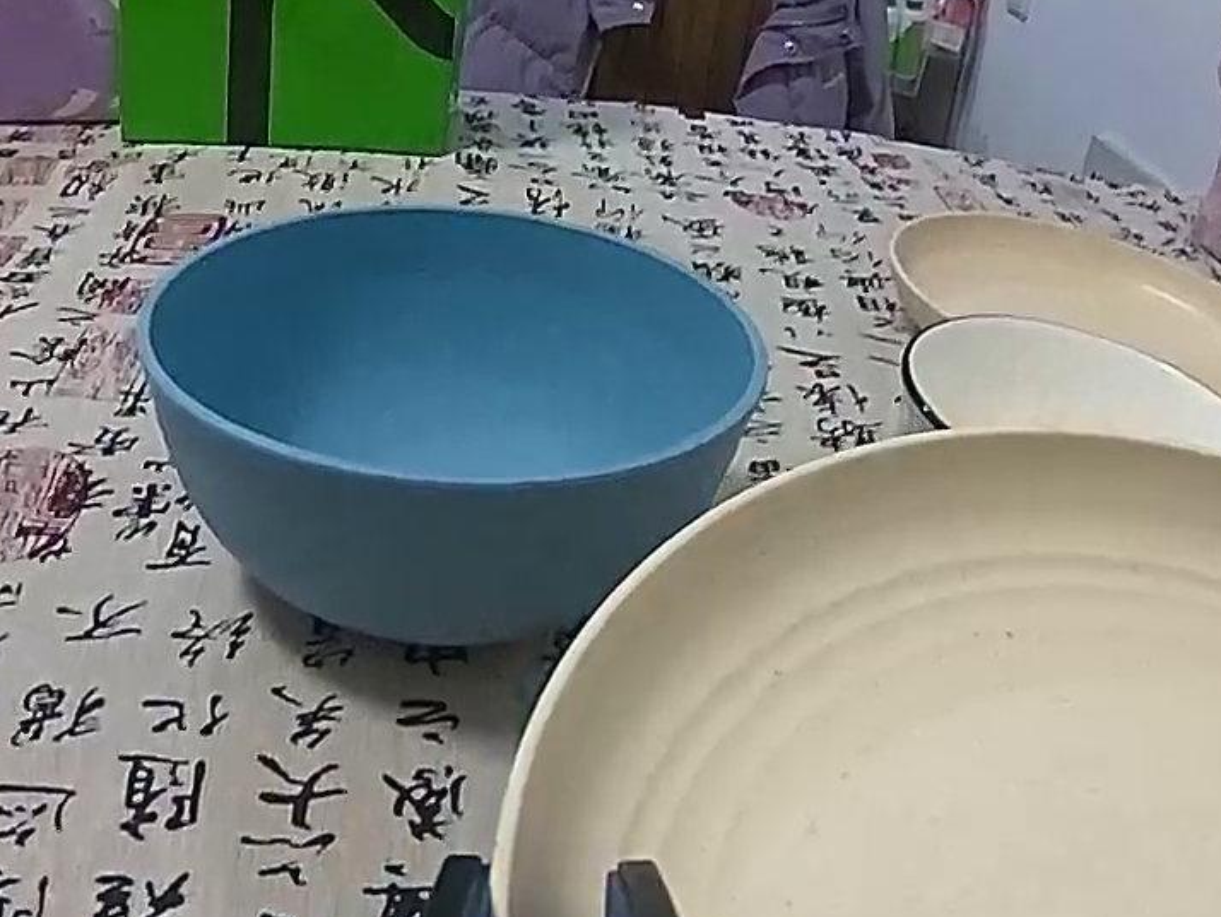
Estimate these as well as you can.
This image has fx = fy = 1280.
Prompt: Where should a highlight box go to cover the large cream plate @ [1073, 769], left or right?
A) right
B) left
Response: A

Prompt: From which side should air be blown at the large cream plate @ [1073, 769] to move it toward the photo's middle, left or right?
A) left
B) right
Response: B

